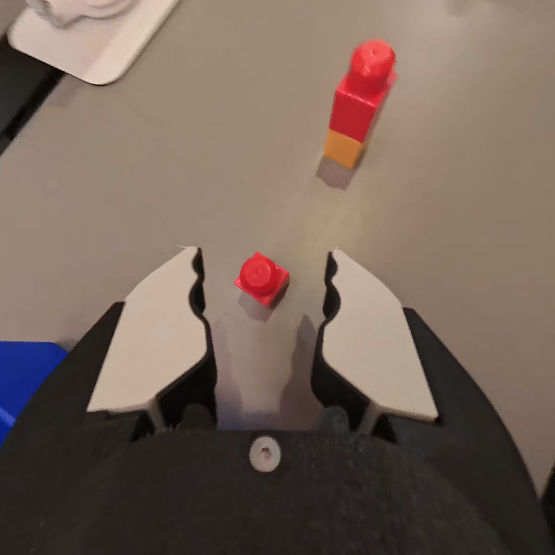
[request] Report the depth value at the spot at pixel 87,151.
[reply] Somewhere near 0.275 meters.
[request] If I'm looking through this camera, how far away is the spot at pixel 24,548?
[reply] The spot at pixel 24,548 sits about 0.038 meters away.
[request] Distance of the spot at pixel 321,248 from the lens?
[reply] Close to 0.242 meters.
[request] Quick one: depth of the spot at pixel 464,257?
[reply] Around 0.232 meters.
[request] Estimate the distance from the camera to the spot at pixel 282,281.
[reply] About 0.206 meters from the camera.
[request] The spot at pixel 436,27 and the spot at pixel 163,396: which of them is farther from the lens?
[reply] The spot at pixel 436,27 is more distant.
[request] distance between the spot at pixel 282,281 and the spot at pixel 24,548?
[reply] They're about 0.176 meters apart.
